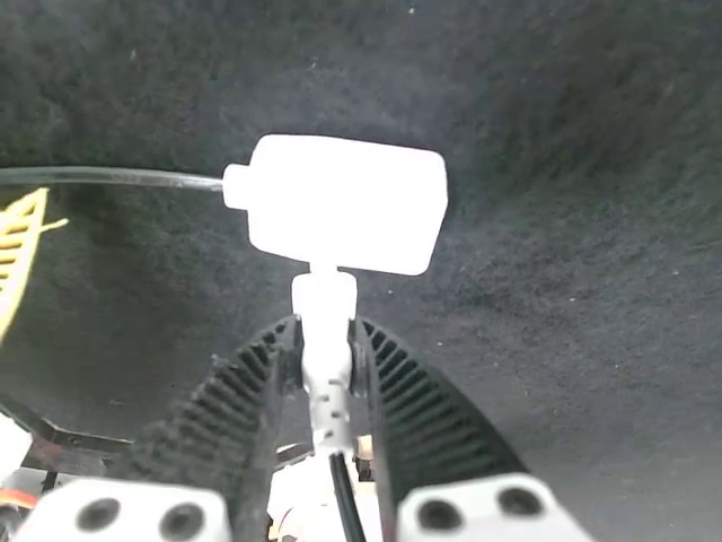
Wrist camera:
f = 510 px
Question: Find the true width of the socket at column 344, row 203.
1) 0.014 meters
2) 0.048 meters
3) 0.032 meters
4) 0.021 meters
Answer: 3)

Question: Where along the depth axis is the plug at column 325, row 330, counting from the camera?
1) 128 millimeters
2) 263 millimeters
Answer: 1)

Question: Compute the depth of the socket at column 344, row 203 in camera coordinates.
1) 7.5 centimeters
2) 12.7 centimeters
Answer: 2)

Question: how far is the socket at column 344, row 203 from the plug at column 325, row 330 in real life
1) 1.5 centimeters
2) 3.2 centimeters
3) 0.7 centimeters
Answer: 2)

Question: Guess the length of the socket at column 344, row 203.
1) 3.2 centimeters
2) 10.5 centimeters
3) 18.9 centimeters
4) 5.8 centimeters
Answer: 4)

